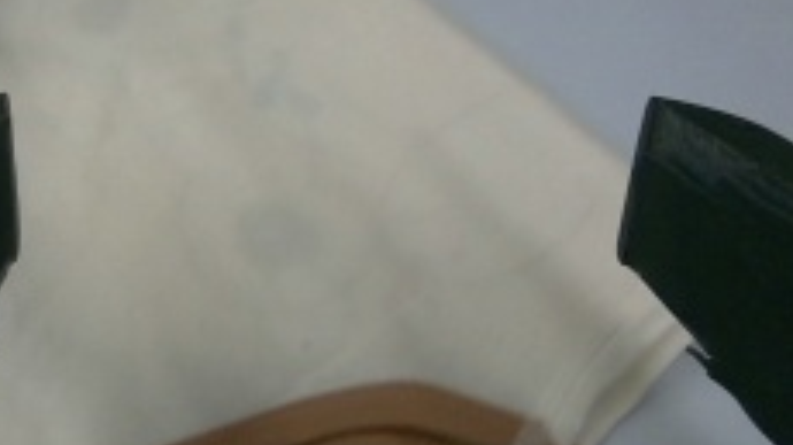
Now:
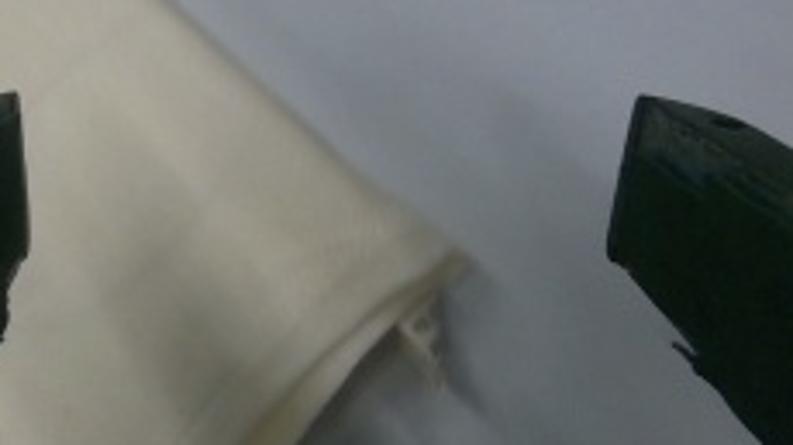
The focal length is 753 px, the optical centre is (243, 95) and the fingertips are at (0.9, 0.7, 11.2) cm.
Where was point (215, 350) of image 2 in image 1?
[598, 315]
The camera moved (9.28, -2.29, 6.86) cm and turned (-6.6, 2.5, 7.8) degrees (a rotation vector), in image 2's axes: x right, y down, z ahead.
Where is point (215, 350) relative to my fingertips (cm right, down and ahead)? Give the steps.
Same point in image 1: (598, 315)
Lens distortion: small
With the camera's turn undone = (598, 315) rotated by (6.6, -2.5, -7.8) degrees = (571, 175)
Disparity in x = 571 - 215 = 356 px
Pixels from centre = 571 - 243 = 328 px
Depth = (focal length × move right - pixels from centre × move ahead) / disparity = (753 × 9.28 - 328 × 6.86) / 356 = (6987.84 - 2250.08) / 356 = 4737.76 / 356 = 13.3 cm
Right of the camera = (x - centre x) × depth / focal length = (215 - 243) × 13.3 / 753 = -0.5 cm
Down from the camera = (y - centre y) × depth / focal length = (350 - 95) × 13.3 / 753 = 4.5 cm
Offset = (right, down, depth) - fingertips = (-0.5, 4.5, 13.3) - (0.9, 0.7, 11.2) = (-1.4, 3.8, 2.1) cm
Would the fingertips close on that exact spot? no
